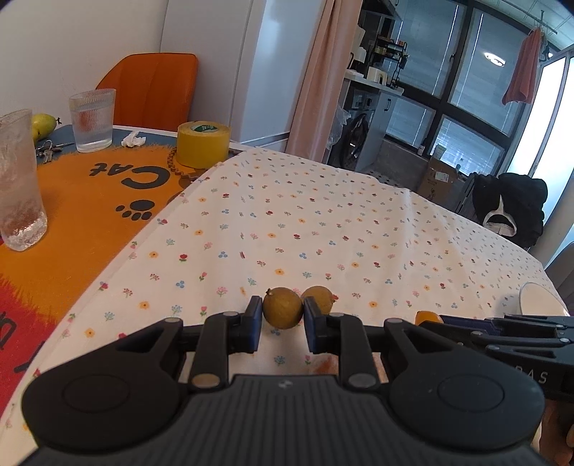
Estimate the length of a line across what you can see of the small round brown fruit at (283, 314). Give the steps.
Real span ≈ 2.4 cm
Endpoints: (283, 287), (283, 329)
Apparent span = 329 − 287 = 42 px
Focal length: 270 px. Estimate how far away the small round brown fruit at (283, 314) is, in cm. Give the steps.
Depth = focal length × real span / apparent span = 270 × 2.4 / 42 = 15.4 cm
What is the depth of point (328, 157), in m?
1.513
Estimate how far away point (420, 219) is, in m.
0.377
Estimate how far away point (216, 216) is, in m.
0.246
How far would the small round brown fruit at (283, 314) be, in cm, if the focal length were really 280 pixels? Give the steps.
Depth = focal length × real span / apparent span = 280 × 2.4 / 42 = 16.0 cm
